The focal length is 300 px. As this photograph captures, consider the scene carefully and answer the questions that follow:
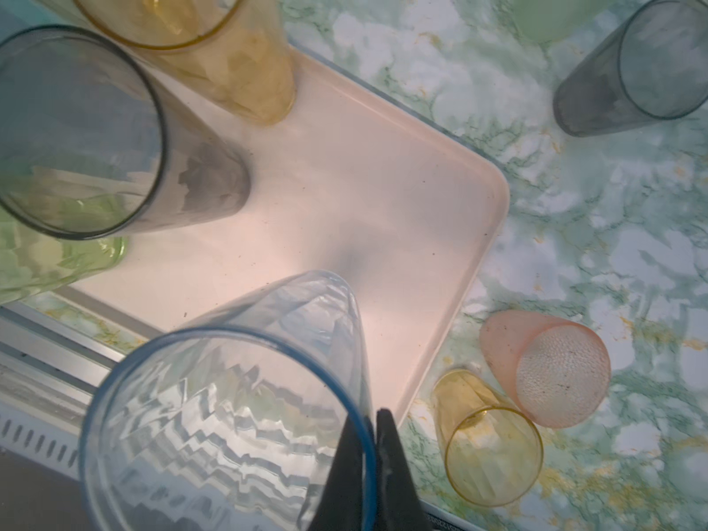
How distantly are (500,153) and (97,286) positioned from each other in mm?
390

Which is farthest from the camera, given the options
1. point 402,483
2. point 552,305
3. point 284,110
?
point 552,305

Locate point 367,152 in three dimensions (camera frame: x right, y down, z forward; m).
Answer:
(0.013, -0.096, 0.269)

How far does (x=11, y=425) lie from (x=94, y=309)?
127 millimetres

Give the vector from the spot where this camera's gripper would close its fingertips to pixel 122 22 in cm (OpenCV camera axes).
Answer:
(-11.0, -15.5, 4.1)

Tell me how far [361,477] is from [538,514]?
363 mm

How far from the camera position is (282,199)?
0.271 meters

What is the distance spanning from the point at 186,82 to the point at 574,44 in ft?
1.071

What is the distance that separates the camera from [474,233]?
0.913ft

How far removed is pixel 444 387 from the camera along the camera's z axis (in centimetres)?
27.7

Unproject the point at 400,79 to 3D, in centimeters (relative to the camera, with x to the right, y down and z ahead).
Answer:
(4.2, -15.7, 26.6)

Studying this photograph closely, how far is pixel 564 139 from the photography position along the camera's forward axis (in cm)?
27.5

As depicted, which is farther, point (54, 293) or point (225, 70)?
point (54, 293)

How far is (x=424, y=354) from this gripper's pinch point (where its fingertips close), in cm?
20.6

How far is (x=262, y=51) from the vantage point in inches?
6.27

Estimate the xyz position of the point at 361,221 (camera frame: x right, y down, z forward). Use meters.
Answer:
(0.008, -0.038, 0.275)

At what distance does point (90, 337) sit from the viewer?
280mm

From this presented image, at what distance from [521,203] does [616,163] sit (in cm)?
9.8

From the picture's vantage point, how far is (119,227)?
0.432 ft

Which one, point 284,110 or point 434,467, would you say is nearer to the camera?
point 284,110

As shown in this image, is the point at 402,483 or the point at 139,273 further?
the point at 139,273

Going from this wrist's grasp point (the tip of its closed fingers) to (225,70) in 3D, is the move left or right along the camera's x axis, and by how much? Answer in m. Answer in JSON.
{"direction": "left", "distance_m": 0.065}

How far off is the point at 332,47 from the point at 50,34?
0.652ft

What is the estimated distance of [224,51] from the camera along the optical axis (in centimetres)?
13.3

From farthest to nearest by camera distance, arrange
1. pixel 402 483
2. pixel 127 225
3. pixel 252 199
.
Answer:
pixel 252 199, pixel 127 225, pixel 402 483

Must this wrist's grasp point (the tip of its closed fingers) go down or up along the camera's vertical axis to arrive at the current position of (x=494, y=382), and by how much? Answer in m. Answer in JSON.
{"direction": "down", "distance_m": 0.058}

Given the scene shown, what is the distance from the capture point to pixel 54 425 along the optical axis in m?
0.284
